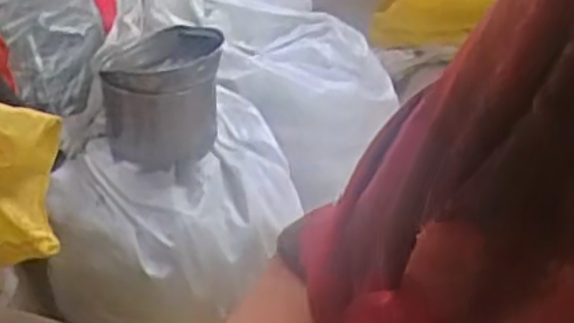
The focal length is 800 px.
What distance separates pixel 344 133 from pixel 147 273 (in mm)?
465

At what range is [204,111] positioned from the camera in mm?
931

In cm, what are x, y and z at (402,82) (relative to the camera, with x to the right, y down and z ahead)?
(25.2, -17.6, 189.5)

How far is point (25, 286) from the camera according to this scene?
87.1 centimetres

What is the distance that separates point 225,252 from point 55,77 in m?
0.332

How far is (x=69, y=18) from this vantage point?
0.982m

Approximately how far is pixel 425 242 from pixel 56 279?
69.6 cm

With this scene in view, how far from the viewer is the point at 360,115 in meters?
1.212

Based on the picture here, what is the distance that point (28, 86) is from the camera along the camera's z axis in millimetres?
998

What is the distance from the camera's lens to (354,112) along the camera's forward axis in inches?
47.55

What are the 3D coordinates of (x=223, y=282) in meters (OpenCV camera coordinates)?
(-0.068, 0.129, 0.849)

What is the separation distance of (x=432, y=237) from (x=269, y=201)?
2.126 feet

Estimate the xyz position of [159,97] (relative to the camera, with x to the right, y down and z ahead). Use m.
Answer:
(-0.142, -0.070, 0.880)

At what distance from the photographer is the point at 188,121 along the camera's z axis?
36.35 inches

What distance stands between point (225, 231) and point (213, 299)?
7.3 cm

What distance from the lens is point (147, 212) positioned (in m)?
0.874

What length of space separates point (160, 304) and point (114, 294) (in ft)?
0.168

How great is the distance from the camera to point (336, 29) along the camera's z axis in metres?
1.281
